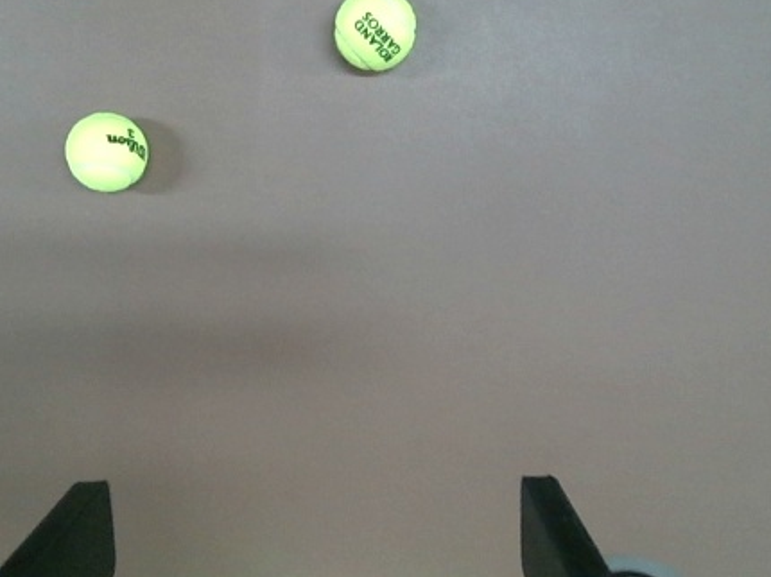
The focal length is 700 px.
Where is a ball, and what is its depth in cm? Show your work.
Location: (377, 18)
Opposite edges: (336, 28), (415, 28)
Span in pixels = 415 − 336 = 79 px
Real span ≈ 6.5 cm
Depth = focal length × real span / span in pixels = 700 × 6.5 / 79 = 57.6 cm
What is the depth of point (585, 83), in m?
0.62
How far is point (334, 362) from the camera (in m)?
0.67
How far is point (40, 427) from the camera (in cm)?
68.1
